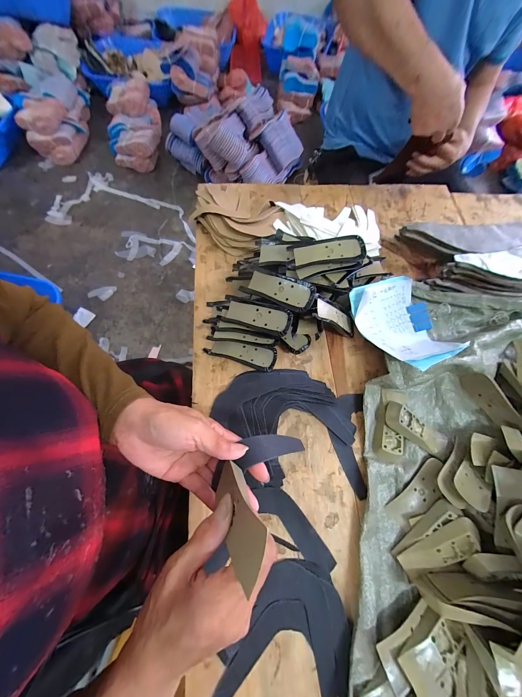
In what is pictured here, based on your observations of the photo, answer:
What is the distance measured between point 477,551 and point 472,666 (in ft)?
0.38

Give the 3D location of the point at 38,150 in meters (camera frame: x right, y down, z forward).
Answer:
(-1.336, -1.183, 1.417)

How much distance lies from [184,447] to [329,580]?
274 mm

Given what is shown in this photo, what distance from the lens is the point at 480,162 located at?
168.3 cm

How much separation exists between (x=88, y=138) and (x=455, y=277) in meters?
2.10

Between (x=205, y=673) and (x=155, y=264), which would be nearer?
(x=205, y=673)

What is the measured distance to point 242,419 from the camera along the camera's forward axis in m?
0.36

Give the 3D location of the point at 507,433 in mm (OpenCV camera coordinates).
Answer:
(363, 125, 347)

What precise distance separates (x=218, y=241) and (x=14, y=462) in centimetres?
42.1

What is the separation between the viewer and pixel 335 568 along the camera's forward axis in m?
0.31

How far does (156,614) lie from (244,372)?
27.1 centimetres

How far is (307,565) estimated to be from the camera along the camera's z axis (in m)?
0.31

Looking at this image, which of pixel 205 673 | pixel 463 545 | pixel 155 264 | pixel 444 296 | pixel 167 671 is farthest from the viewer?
pixel 155 264

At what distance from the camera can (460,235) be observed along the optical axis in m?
0.47

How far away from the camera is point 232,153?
1.31 metres

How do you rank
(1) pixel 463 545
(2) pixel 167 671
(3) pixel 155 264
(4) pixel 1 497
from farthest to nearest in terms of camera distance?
(3) pixel 155 264 > (1) pixel 463 545 > (2) pixel 167 671 > (4) pixel 1 497

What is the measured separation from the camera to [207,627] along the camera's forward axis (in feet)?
0.49

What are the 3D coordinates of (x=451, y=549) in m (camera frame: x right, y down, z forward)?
(0.243, 0.256, 0.302)

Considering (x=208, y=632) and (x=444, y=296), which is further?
(x=444, y=296)

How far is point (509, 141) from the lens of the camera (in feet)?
5.46

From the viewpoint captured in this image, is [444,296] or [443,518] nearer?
[443,518]

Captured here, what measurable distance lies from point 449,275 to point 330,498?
431 mm

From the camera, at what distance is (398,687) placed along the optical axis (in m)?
0.25
